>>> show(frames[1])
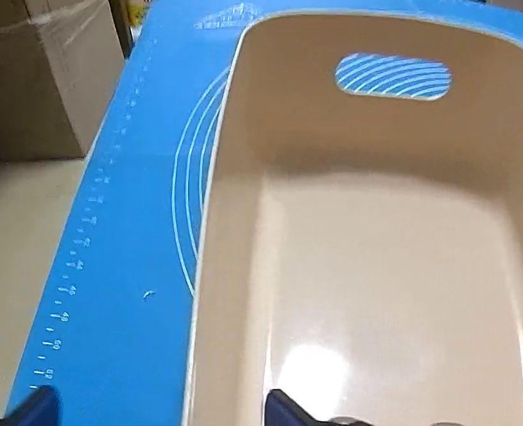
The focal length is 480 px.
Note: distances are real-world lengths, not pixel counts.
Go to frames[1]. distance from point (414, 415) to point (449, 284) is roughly 9.1 centimetres
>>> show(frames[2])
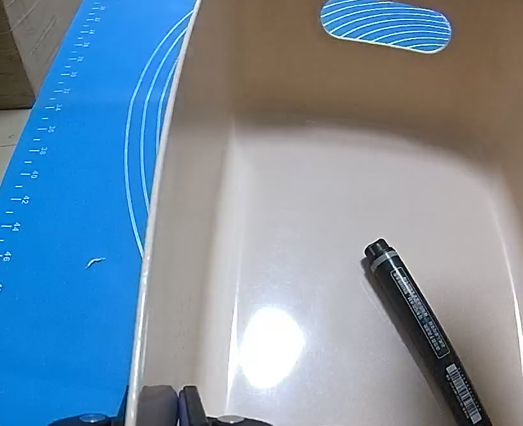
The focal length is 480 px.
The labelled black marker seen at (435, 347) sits 21.4 centimetres from the camera.
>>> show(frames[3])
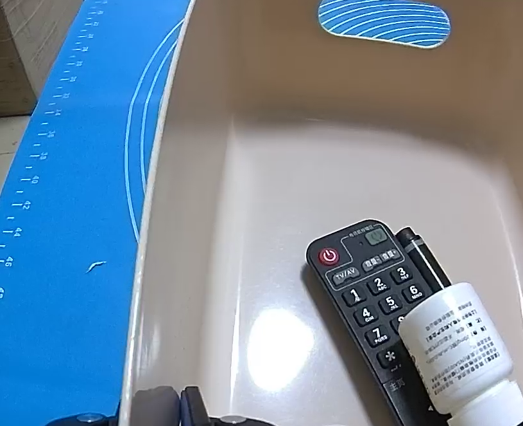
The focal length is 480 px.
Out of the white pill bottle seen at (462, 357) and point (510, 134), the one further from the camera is point (510, 134).
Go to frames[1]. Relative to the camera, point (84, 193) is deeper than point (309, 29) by 5.8 centimetres.
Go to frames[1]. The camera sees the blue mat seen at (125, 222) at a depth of 32.9 centimetres.
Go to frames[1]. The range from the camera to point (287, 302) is 28.1 centimetres.
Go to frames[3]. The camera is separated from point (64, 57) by 34.9 centimetres.
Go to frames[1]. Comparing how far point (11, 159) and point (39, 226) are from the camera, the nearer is point (39, 226).
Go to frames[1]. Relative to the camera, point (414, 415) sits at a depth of 23.5 centimetres.
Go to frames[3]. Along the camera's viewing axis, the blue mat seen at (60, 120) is 30.7 centimetres out.
